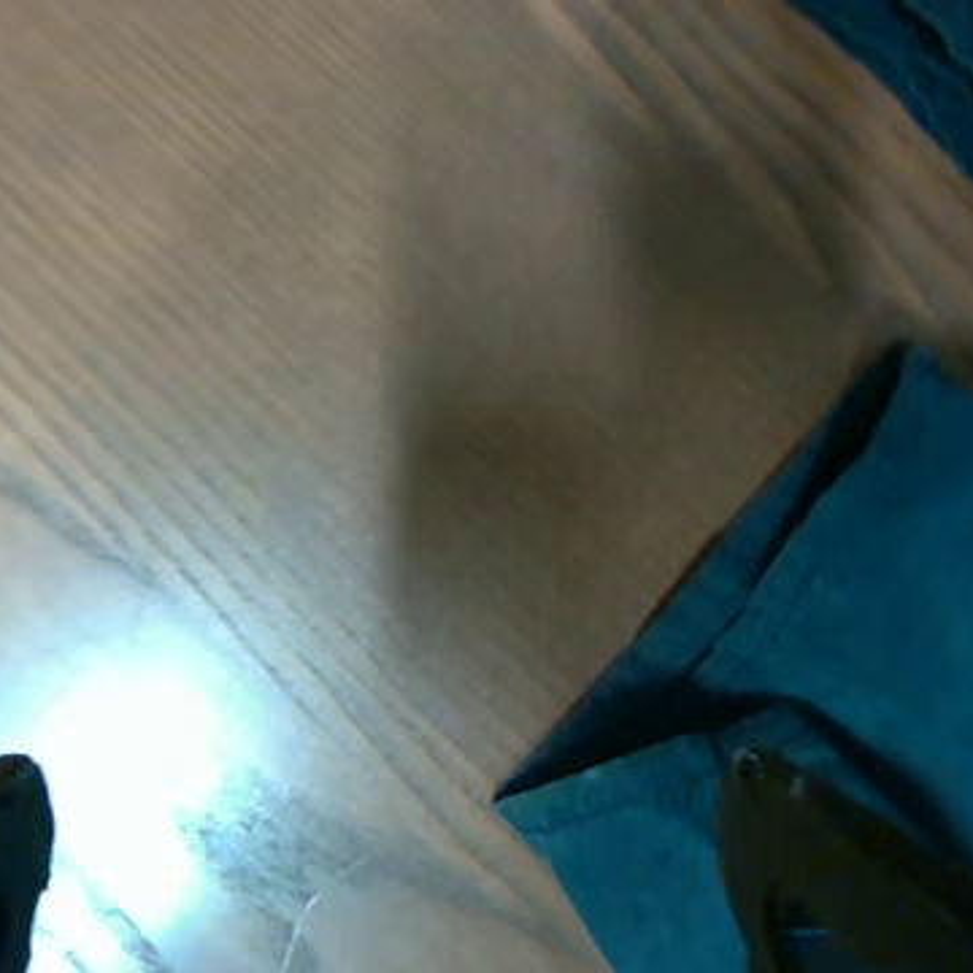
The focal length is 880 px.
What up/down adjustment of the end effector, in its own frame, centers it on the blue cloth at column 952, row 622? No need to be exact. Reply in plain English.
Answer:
You'd move 65 mm down.
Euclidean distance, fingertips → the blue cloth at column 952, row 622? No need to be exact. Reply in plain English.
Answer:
Approximately 211 mm.
